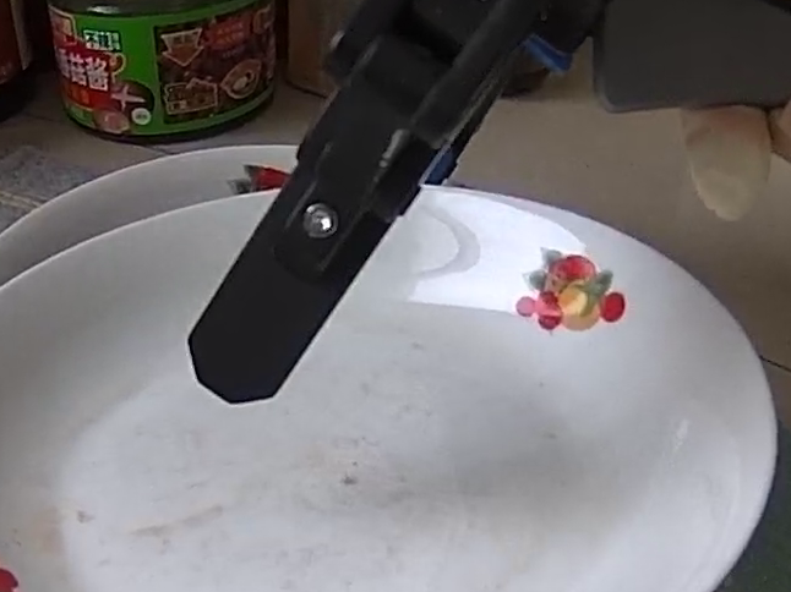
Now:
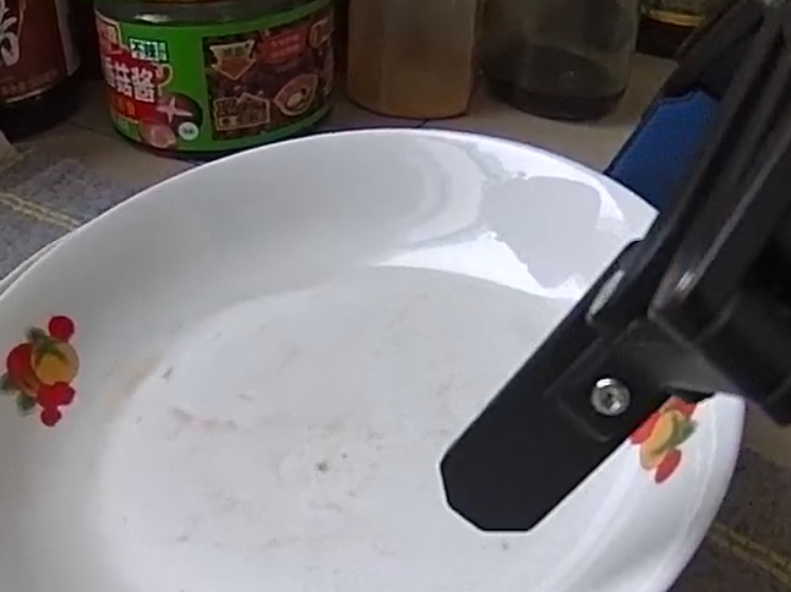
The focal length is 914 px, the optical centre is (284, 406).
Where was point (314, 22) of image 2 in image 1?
[257, 10]
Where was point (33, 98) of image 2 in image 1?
out of view
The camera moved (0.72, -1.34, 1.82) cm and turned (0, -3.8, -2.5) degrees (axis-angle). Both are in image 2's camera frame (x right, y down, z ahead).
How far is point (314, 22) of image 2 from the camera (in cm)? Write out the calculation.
In image 1: (257, 10)
Lens distortion: too large to triangulate
Estimated depth ≈ 32.3 cm
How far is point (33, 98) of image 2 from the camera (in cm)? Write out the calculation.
In image 1: out of view, so can't triangulate
Estimated depth ≈ 35.9 cm
